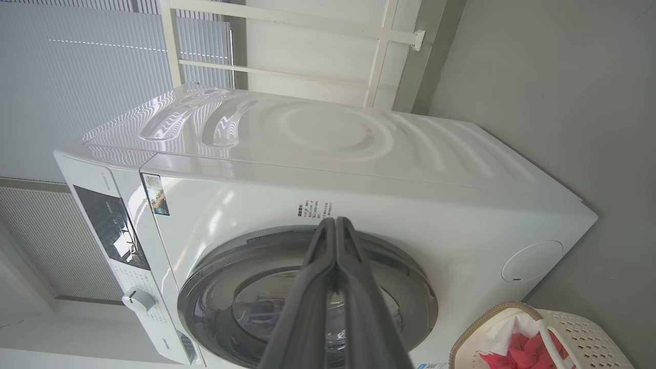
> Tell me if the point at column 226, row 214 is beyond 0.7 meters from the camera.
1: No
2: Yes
1
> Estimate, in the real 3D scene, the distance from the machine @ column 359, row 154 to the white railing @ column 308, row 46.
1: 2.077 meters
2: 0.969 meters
2
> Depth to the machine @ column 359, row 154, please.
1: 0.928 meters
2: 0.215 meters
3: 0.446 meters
3
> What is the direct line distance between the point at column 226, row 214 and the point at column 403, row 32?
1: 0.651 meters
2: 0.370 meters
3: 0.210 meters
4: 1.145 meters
4
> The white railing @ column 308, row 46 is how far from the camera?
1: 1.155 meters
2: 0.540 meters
1
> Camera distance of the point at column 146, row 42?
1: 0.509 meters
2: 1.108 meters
2
